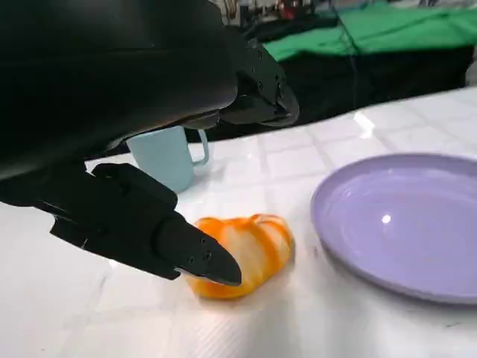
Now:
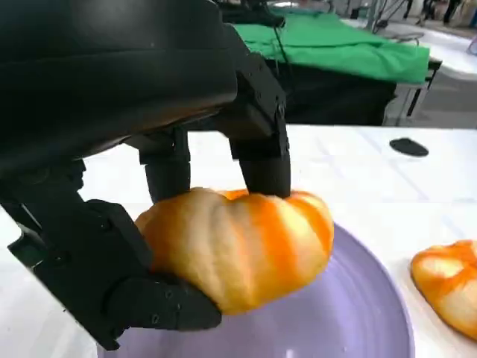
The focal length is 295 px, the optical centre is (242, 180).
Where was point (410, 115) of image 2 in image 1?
out of view
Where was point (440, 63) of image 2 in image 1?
out of view
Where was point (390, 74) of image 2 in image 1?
[466, 39]
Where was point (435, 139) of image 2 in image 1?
out of view
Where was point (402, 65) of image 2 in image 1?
[475, 26]
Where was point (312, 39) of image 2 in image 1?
[376, 27]
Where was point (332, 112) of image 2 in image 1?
[411, 89]
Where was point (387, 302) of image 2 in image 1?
out of view
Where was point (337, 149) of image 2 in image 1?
[434, 114]
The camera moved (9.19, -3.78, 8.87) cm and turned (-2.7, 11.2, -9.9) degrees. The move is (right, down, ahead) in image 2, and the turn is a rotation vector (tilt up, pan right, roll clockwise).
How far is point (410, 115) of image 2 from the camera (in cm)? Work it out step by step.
In image 1: out of view, so can't triangulate
Estimated depth ≈ 69.1 cm
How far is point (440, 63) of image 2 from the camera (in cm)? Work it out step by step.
In image 1: out of view, so can't triangulate
Estimated depth ≈ 63.1 cm
